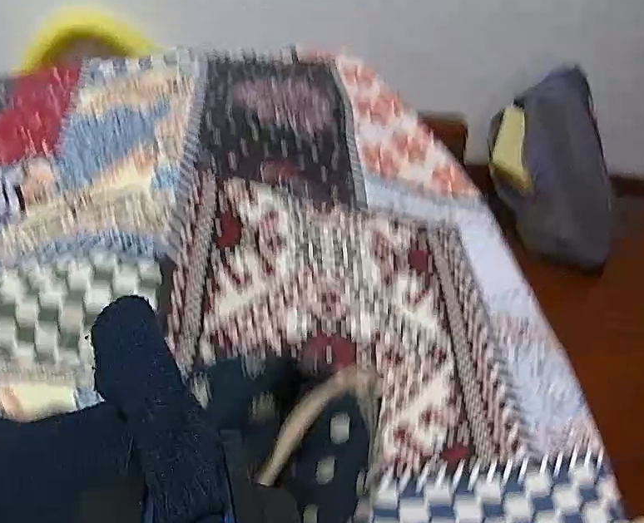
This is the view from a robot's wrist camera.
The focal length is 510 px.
Of the point at [359, 155] and the point at [100, 302], the one farther from the camera is the point at [359, 155].
Between the point at [596, 397] and the point at [497, 252], the object deeper in the scene is the point at [596, 397].
As the crow flies, the point at [359, 155] to the point at [491, 414] is 25.7 cm.
Judging by eye, the point at [491, 414] is 28.6 cm from the camera.
